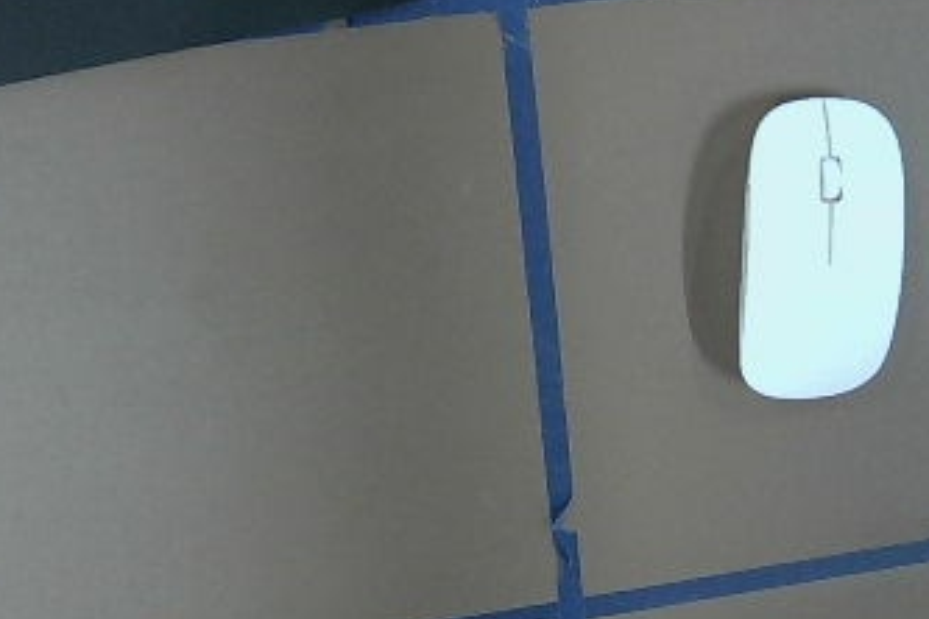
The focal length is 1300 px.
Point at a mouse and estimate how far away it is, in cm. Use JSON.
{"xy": [821, 283], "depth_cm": 46.3}
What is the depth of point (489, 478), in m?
0.491
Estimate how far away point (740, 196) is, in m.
0.474
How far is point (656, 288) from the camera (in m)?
0.479
